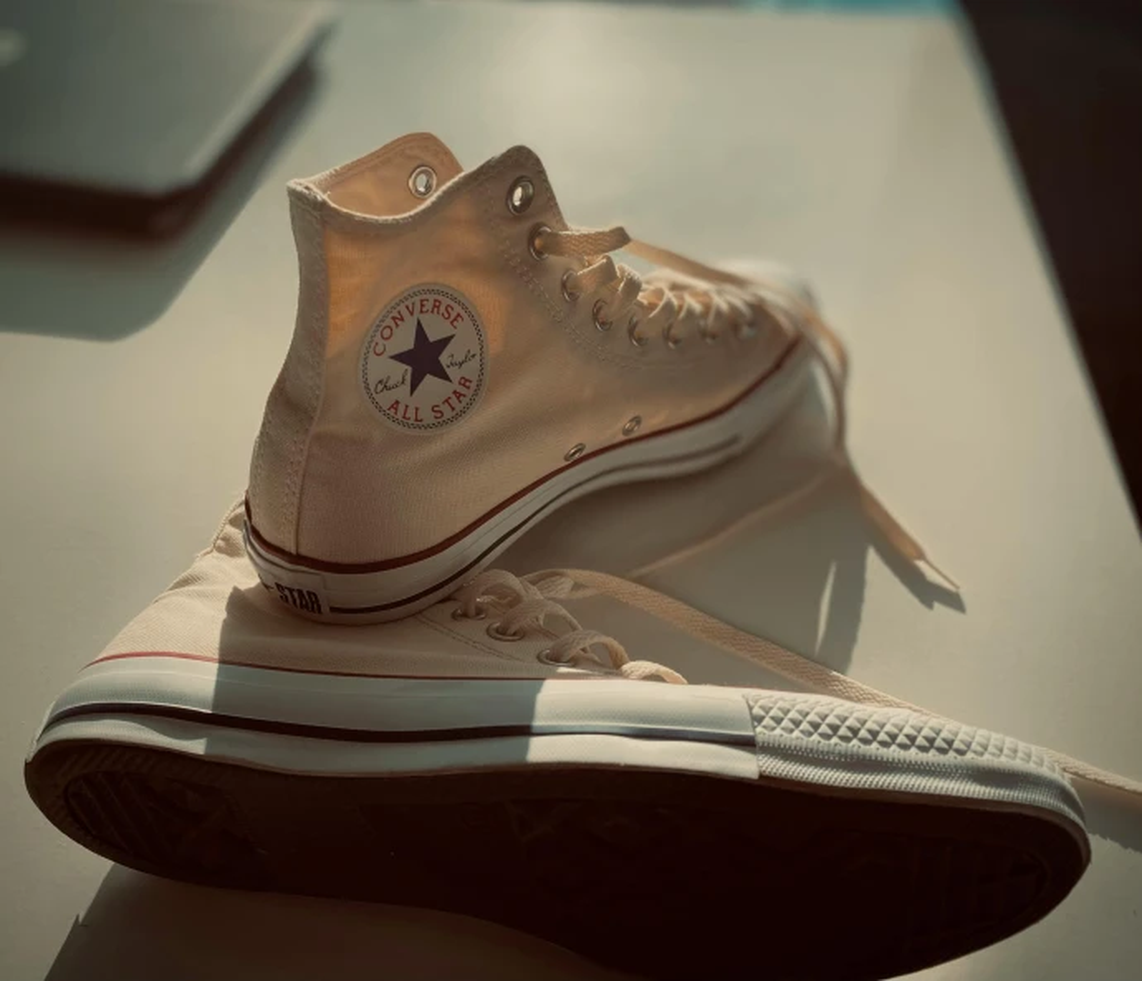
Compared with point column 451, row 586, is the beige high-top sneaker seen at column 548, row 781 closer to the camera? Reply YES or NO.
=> YES.
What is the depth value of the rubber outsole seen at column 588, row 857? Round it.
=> 51 centimetres.
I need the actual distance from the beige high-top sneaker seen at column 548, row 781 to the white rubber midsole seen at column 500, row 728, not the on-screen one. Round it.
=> 2 centimetres.
